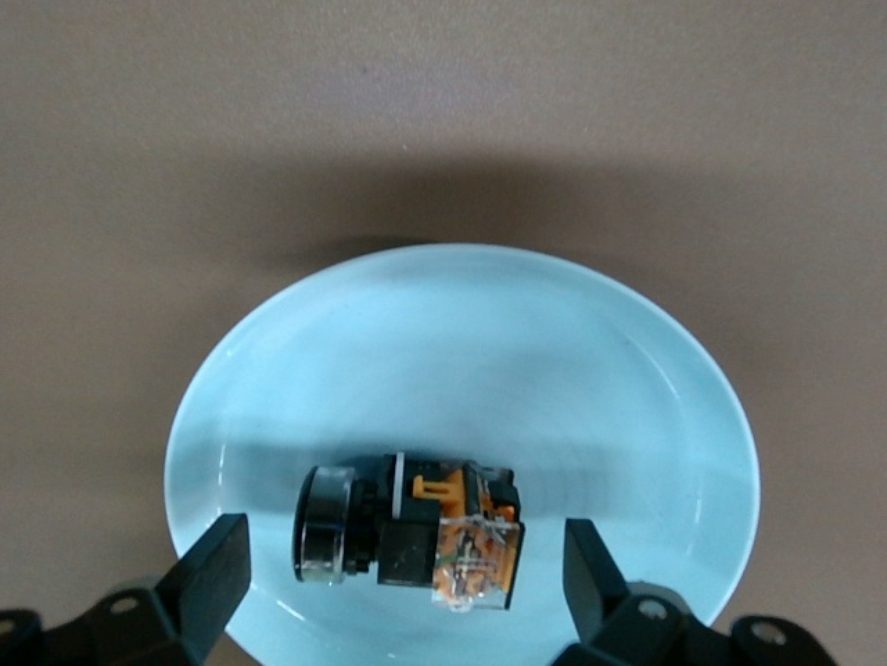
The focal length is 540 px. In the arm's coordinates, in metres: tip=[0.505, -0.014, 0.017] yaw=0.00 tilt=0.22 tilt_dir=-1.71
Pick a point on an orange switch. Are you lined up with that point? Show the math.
Orange switch: pixel (409, 537)
Going straight down, the gripper lands at: (411, 530)
Gap right in the picture ≈ 0.000 m
Gap up in the picture ≈ 0.004 m
Picture right, in the arm's axes = (cos(yaw), sin(yaw)) = (cos(0.00), sin(0.00)) = (1.000, 0.000)
Picture up, in the arm's axes = (-sin(yaw), cos(yaw)) = (0.000, 1.000)
Move = gap right × picture right + gap up × picture up = 0.000 × (1.000, 0.000) + 0.004 × (0.000, 1.000) = (0.000, 0.004) m
Goal = tip + move = (0.505, -0.014) + (0.000, 0.004) = (0.505, -0.010) m
Distance to move = √(0.000² + 0.004²) = 0.004 m
Lined up (within 0.02 m)? 0.004 < 0.02, so yes
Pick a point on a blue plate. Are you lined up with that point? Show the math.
Blue plate: pixel (581, 360)
Going straight down, the gripper lands at: (411, 530)
Gap right in the picture ≈ 0.051 m
Gap up in the picture ≈ 0.050 m
Picture right, in the arm's axes = (cos(yaw), sin(yaw)) = (cos(0.00), sin(0.00)) = (1.000, 0.000)
Picture up, in the arm's axes = (-sin(yaw), cos(yaw)) = (0.000, 1.000)
Move = gap right × picture right + gap up × picture up = 0.051 × (1.000, 0.000) + 0.050 × (0.000, 1.000) = (0.051, 0.050) m
Goal = tip + move = (0.505, -0.014) + (0.051, 0.050) = (0.556, 0.036) m
Distance to move = √(0.051² + 0.050²) = 0.071 m
Lined up (within 0.02 m)? 0.071 ≥ 0.02, so no
